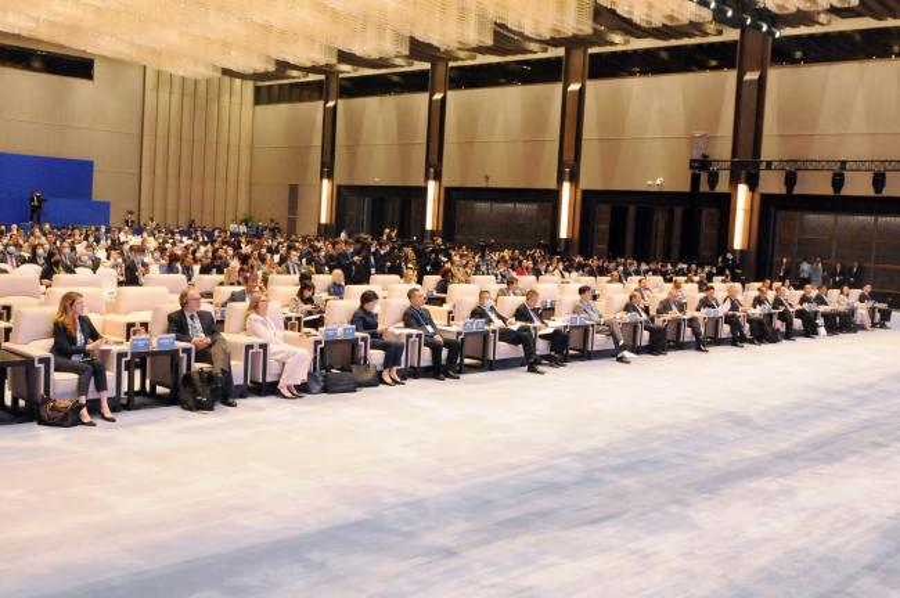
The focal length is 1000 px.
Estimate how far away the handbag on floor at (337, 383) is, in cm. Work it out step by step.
Edges: (322, 382), (356, 382)
Physical size ~ 34.4 cm
Size in pixels = 356 - 322 = 34 px
Distance = focal length * physical size / size in pixels = 1000 * 34.4 / 34 = 1011.8 cm
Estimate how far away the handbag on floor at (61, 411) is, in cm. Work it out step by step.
Edges: (38, 412), (78, 414)
Physical size ~ 31.8 cm
Size in pixels = sqrt((78 - 38)**2 + (414 - 412)**2) = 40 px
Distance = focal length * physical size / size in pixels = 1000 * 31.8 / 40 = 795.0 cm
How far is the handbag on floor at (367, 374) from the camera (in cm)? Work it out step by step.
Edges: (352, 375), (378, 375)
Physical size ~ 27.3 cm
Size in pixels = 378 - 352 = 26 px
Distance = focal length * physical size / size in pixels = 1000 * 27.3 / 26 = 1050.0 cm
